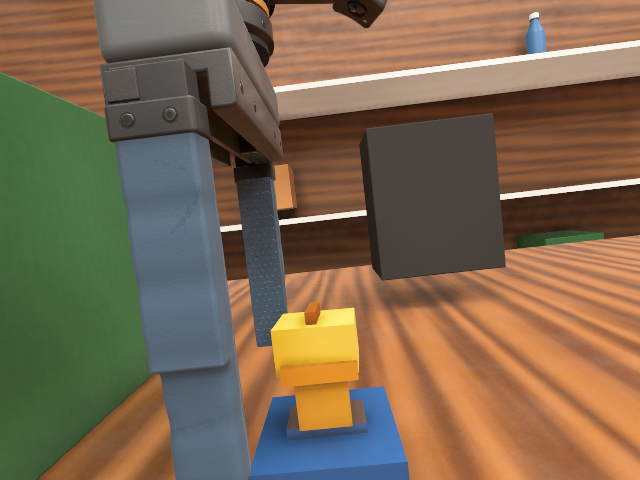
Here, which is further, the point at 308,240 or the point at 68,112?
the point at 308,240

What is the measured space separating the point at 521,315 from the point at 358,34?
117.9 cm

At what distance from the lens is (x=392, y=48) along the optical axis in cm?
130.4

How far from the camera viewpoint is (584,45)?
1.287 metres

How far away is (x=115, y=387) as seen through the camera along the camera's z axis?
1.123 feet

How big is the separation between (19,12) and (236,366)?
5.960 feet

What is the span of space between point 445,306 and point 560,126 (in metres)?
1.129

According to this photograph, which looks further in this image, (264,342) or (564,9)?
(564,9)

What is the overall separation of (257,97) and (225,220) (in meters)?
1.233

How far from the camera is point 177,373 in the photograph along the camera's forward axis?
122mm

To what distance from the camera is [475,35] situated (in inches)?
50.94

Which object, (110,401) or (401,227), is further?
(401,227)

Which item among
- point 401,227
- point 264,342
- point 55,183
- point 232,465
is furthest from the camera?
point 401,227

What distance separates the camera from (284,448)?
0.204 meters

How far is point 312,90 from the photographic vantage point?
3.448ft

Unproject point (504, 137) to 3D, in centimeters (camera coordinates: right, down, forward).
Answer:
(65.8, -36.5, 131.6)

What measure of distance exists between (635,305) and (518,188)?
966 mm

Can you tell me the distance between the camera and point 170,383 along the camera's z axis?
4.82 inches

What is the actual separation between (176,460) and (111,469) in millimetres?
178

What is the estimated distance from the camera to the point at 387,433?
206 mm

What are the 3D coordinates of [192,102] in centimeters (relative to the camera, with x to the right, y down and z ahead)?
(-3.8, -4.1, 11.1)

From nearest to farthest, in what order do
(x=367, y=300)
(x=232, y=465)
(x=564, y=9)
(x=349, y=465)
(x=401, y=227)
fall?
(x=232, y=465)
(x=349, y=465)
(x=401, y=227)
(x=367, y=300)
(x=564, y=9)

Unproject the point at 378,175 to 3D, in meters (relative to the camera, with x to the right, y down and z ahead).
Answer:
(0.084, -0.092, 0.528)
